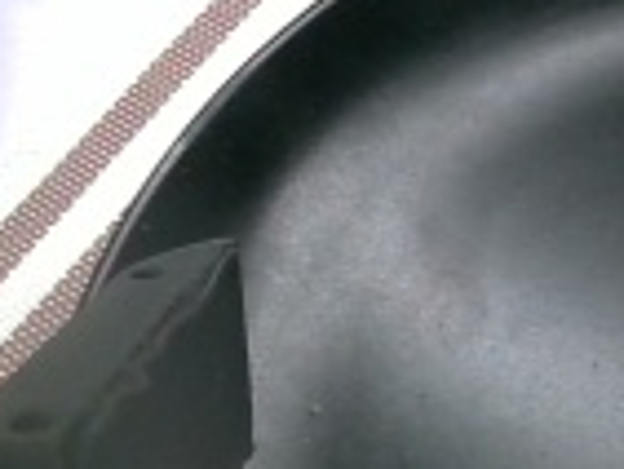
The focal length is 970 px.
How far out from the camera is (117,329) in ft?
0.281

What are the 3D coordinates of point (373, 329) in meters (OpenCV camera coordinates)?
(0.011, 0.016, 0.164)

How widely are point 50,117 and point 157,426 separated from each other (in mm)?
158

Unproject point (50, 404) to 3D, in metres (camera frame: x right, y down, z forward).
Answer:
(-0.018, 0.012, 0.074)

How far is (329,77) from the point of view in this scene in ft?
0.582

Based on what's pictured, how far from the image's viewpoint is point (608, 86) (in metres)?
0.170

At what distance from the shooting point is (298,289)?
0.170m

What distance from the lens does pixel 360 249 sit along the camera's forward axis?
0.561 feet

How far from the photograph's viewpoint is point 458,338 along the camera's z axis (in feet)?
0.521

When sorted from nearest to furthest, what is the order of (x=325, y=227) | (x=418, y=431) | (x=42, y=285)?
(x=418, y=431)
(x=325, y=227)
(x=42, y=285)

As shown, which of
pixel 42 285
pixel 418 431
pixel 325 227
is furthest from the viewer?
pixel 42 285

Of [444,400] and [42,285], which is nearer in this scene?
[444,400]

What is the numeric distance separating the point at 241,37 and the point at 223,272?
132 millimetres

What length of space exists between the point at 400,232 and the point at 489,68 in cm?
3.6

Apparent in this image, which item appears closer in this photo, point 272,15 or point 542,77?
point 542,77

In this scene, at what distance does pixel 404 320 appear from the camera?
16.3 cm

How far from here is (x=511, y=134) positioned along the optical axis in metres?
0.172

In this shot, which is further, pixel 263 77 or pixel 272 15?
pixel 272 15

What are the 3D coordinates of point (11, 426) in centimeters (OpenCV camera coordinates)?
(-2.0, 1.3, 7.2)

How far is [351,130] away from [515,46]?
1.36 inches

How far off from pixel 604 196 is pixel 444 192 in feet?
0.093

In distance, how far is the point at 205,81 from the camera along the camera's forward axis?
21.8cm

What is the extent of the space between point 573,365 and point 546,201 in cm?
3.1
